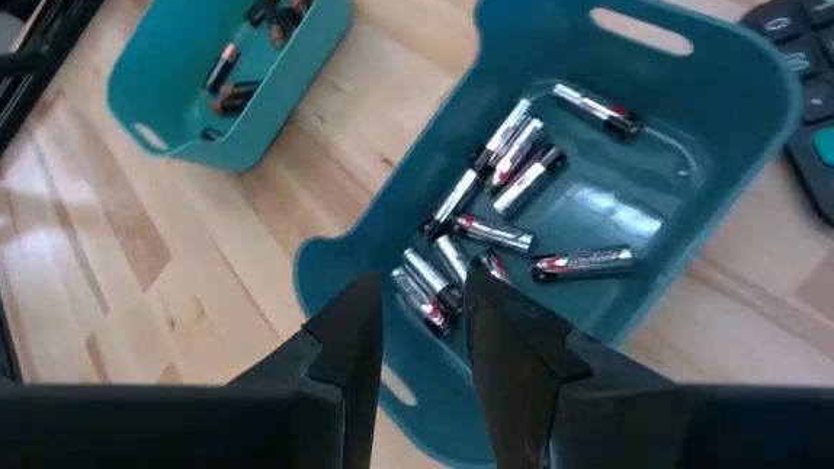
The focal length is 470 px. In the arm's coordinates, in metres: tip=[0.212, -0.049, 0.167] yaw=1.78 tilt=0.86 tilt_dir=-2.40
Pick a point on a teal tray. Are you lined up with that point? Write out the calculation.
Teal tray: at (192, 21)
Where the gripper would land if lowered vertically: (562, 345)
Gap right in the picture ≈ -0.264 m
Gap up in the picture ≈ 0.283 m
Picture right, in the arm's axes = (cos(yaw), sin(yaw)) = (cos(1.78), sin(1.78)) = (-0.208, 0.978)
Picture up, in the arm's axes = (-sin(yaw), cos(yaw)) = (-0.978, -0.208)
Move = gap right · picture right + gap up · picture up = -0.264 · (-0.208, 0.978) + 0.283 · (-0.978, -0.208) = (-0.222, -0.317) m
Target = tip + move = (0.212, -0.049) + (-0.222, -0.317) = (-0.010, -0.366) m
Length of the move = √((-0.222)² + (-0.317)²) = 0.387 m
Lined up (within 0.02 m)? 0.387 ≥ 0.02, so no
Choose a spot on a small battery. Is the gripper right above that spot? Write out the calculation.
Small battery: at (606, 260)
Where the gripper would land if lowered vertically: (562, 345)
Gap right in the picture ≈ 0.029 m
Gap up in the picture ≈ 0.039 m
Picture right, in the arm's axes = (cos(yaw), sin(yaw)) = (cos(1.78), sin(1.78)) = (-0.208, 0.978)
Picture up, in the arm's axes = (-sin(yaw), cos(yaw)) = (-0.978, -0.208)
Move = gap right · picture right + gap up · picture up = 0.029 · (-0.208, 0.978) + 0.039 · (-0.978, -0.208) = (-0.044, 0.020) m
Target = tip + move = (0.212, -0.049) + (-0.044, 0.020) = (0.168, -0.029) m
Length of the move = √((-0.044)² + 0.020²) = 0.048 m
Lined up (within 0.02 m)? 0.048 ≥ 0.02, so no
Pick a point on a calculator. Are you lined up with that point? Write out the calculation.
Calculator: at (794, 19)
Where the gripper would land if lowered vertically: (562, 345)
Gap right in the picture ≈ 0.125 m
Gap up in the picture ≈ 0.139 m
Picture right, in the arm's axes = (cos(yaw), sin(yaw)) = (cos(1.78), sin(1.78)) = (-0.208, 0.978)
Picture up, in the arm's axes = (-sin(yaw), cos(yaw)) = (-0.978, -0.208)
Move = gap right · picture right + gap up · picture up = 0.125 · (-0.208, 0.978) + 0.139 · (-0.978, -0.208) = (-0.162, 0.093) m
Target = tip + move = (0.212, -0.049) + (-0.162, 0.093) = (0.050, 0.044) m
Length of the move = √((-0.162)² + 0.093²) = 0.187 m
Lined up (within 0.02 m)? 0.187 ≥ 0.02, so no
